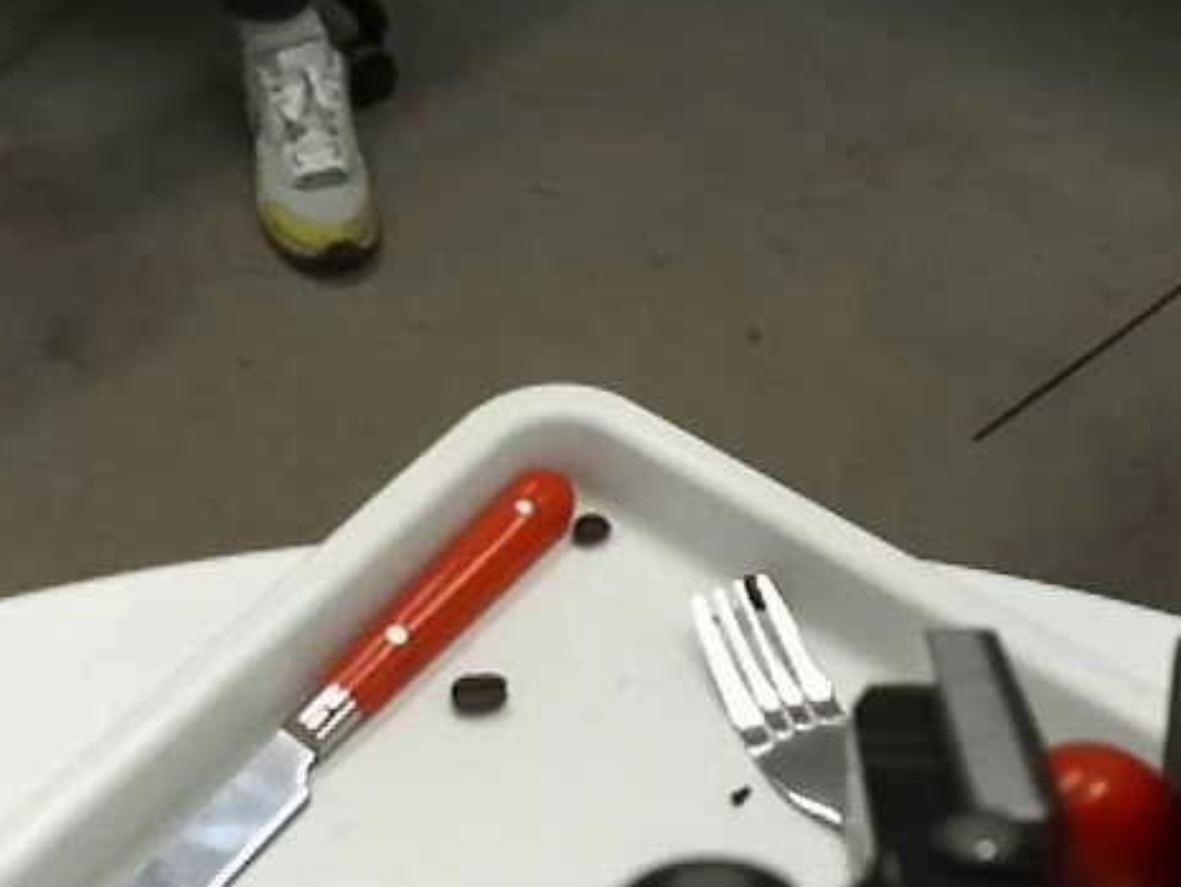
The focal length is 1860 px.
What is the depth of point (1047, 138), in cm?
186.2
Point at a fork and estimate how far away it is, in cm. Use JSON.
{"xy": [783, 707], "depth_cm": 45.9}
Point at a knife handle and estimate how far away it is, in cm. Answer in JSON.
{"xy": [511, 529], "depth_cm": 47.5}
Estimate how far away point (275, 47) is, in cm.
163.6
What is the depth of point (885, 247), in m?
1.742
